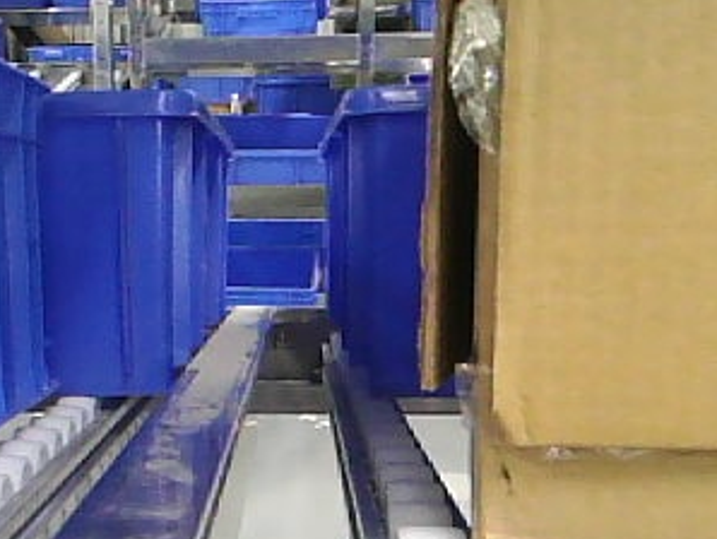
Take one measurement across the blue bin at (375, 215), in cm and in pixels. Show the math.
Real span ≈ 16.5 cm
Edge pixels: (375, 87), (375, 388)
Span in the image = 388 - 87 = 301 px
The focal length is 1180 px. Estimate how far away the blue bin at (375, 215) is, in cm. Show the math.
Distance = focal length * real span / span in the image = 1180 * 16.5 / 301 = 64.7 cm
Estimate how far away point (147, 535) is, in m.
0.34
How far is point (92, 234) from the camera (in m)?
0.67
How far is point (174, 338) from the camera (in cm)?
72.3
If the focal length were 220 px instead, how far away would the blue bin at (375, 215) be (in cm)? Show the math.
Distance = focal length * real span / span in the image = 220 * 16.5 / 301 = 12.1 cm
